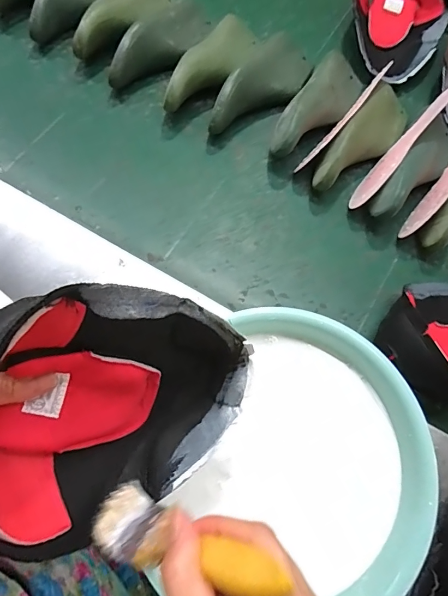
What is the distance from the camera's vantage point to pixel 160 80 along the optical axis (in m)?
0.760

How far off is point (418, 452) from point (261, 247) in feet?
1.169

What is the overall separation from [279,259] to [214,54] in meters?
0.374

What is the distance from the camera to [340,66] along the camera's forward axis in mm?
697

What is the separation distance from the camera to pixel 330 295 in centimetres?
61.6

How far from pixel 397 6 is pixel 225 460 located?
2.846ft

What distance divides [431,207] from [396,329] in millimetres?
205

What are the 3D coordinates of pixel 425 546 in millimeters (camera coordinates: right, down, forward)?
(190, 234, 384)

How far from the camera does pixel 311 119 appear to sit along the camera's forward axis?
0.656 m

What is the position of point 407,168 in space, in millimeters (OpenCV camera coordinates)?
(280, -198, 612)

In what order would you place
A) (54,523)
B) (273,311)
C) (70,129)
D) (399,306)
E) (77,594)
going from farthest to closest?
1. (70,129)
2. (399,306)
3. (273,311)
4. (77,594)
5. (54,523)

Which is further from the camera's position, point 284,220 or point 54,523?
point 284,220

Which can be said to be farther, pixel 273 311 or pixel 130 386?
pixel 273 311

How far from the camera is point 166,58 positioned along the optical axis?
0.720 metres

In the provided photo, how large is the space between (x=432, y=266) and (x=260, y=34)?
0.543 meters

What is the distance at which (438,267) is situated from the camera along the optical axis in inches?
25.20

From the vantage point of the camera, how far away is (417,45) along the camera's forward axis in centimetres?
73.6

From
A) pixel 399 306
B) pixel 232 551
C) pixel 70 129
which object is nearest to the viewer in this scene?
pixel 232 551

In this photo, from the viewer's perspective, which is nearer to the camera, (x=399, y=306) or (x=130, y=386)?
(x=130, y=386)

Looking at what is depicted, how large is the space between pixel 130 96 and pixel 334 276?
48.7 cm

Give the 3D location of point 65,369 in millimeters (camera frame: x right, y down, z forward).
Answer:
(-108, 49, 285)

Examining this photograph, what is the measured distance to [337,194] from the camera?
0.679 m

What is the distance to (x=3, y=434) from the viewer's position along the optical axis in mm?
274
